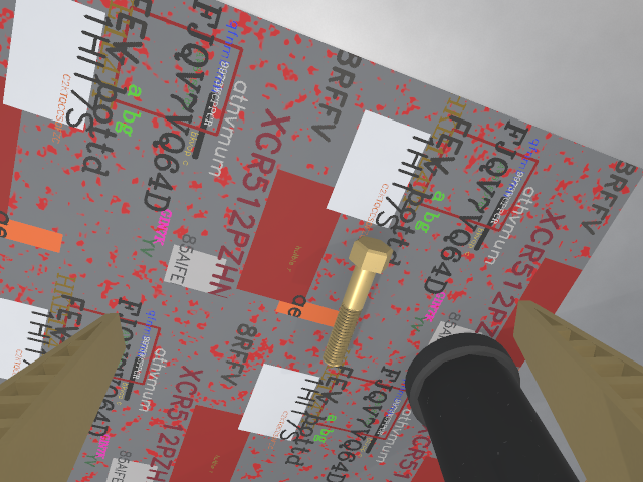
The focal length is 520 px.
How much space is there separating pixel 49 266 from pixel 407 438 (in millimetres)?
319

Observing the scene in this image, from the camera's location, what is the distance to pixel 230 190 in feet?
1.143

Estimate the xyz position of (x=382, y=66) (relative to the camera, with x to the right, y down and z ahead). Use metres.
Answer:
(0.038, -0.108, 0.322)

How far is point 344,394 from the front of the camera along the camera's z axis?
0.429 m

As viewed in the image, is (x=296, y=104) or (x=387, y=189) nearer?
(x=296, y=104)

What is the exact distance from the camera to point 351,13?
12.19 inches

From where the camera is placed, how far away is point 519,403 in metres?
0.353

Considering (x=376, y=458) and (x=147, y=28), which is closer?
(x=147, y=28)

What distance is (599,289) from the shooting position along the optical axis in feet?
1.335

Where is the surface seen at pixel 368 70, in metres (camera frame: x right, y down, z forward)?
(0.029, -0.105, 0.323)

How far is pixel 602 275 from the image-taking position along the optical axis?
402 mm

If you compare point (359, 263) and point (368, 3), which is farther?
point (359, 263)

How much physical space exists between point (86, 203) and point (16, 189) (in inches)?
1.71

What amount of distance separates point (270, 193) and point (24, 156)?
156 mm

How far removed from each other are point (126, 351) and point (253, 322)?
0.327 feet

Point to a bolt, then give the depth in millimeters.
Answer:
(364, 271), 360 millimeters

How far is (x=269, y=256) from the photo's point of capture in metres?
0.371

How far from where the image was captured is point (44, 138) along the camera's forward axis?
0.325 meters
